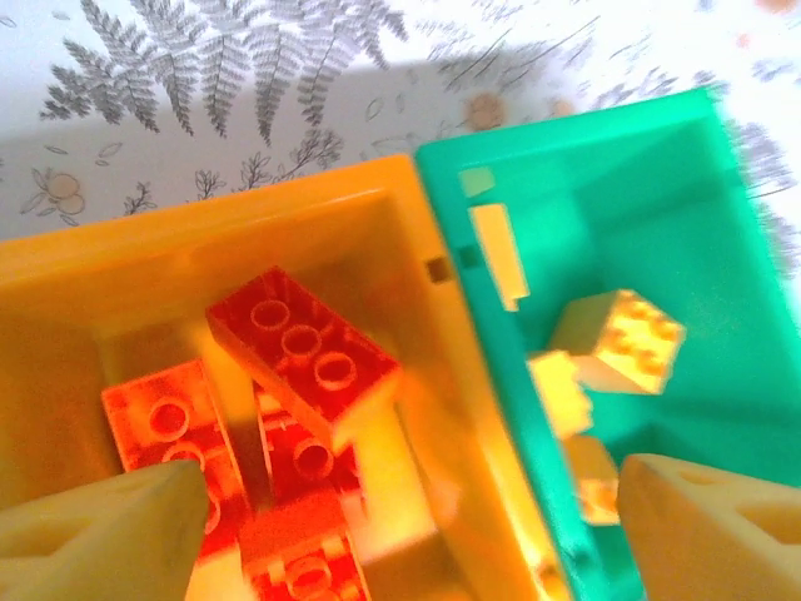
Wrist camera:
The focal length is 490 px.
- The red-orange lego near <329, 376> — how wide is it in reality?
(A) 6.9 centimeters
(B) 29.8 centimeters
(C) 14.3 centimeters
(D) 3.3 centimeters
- (D)
